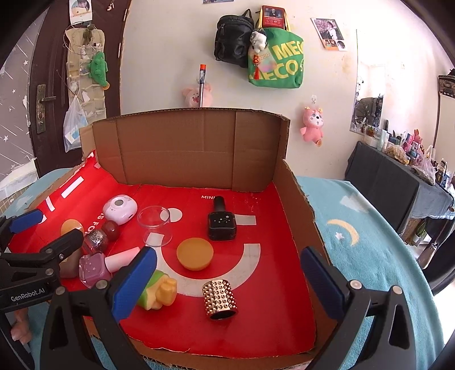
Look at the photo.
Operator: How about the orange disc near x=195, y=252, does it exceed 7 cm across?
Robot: no
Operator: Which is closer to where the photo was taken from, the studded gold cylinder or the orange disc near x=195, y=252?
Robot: studded gold cylinder
